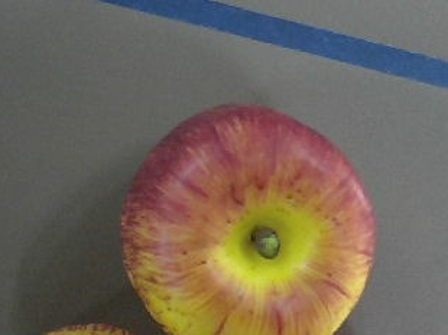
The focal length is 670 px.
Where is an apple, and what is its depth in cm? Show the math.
Position in the image: (249, 220)
Endpoints: (120, 226), (374, 230)
Span in pixels = sqrt((374 - 120)^2 + (230 - 226)^2) = 254 px
Real span: about 7.0 cm
Distance from the camera = focal length * real span / span in pixels = 670 * 7.0 / 254 = 18.5 cm
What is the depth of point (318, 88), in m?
0.24
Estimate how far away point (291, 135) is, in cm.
18.1
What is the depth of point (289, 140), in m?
0.18
